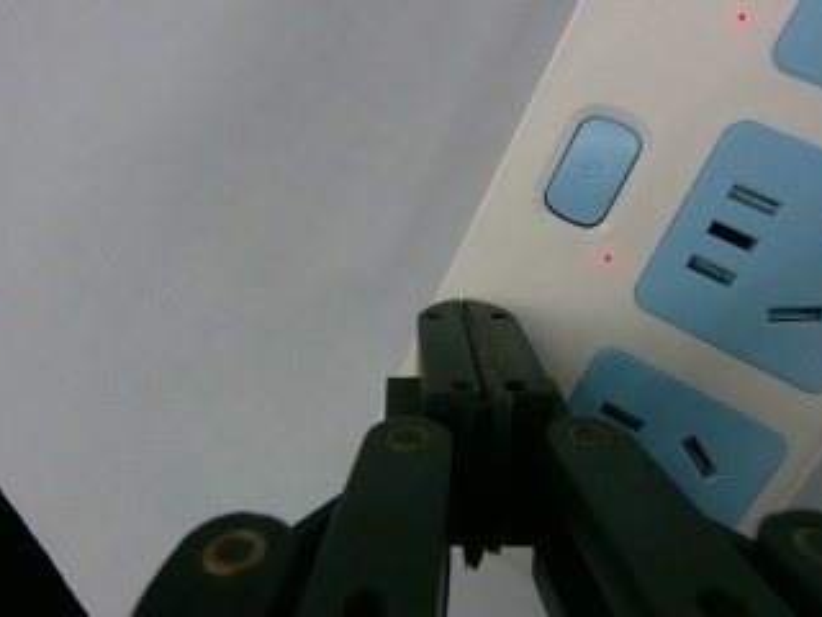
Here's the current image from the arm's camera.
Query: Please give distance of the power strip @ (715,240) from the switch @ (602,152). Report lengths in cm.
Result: About 2.4 cm.
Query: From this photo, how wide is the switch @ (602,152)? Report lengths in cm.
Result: About 1.1 cm.
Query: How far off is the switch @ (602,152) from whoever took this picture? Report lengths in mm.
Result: About 97 mm.
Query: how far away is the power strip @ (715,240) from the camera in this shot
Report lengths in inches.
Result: About 3.6 in.
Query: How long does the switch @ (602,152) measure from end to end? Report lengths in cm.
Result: About 1.8 cm.
